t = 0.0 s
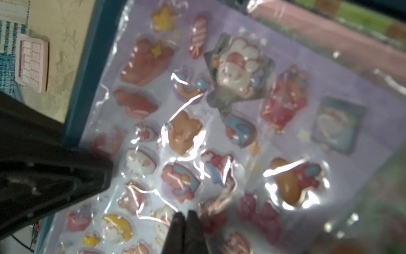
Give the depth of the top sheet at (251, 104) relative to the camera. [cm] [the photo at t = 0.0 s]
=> approximately 8.2 centimetres
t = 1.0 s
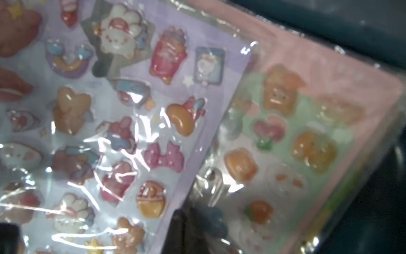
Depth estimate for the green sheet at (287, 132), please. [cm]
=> approximately 8.3 centimetres
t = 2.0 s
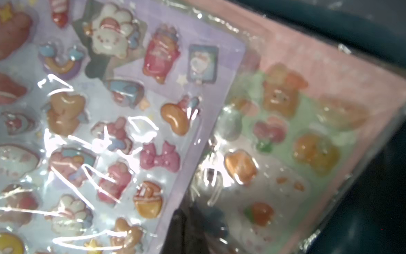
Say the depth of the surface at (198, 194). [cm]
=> approximately 9.8 centimetres
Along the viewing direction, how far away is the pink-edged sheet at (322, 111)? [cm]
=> approximately 8.3 centimetres
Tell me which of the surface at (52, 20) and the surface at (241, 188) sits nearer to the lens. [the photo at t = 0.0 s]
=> the surface at (241, 188)
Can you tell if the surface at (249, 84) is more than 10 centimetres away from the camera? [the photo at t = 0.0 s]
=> no
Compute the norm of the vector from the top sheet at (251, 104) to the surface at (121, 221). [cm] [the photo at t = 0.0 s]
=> approximately 8.1 centimetres
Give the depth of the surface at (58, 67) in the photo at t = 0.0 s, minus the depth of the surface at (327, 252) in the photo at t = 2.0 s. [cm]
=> 19.0 centimetres
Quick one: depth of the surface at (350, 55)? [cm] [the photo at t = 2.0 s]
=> approximately 7.4 centimetres
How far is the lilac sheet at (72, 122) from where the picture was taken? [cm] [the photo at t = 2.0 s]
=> approximately 8.9 centimetres
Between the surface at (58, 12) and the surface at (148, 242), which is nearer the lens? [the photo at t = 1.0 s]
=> the surface at (58, 12)
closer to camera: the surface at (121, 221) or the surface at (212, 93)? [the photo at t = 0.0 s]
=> the surface at (212, 93)
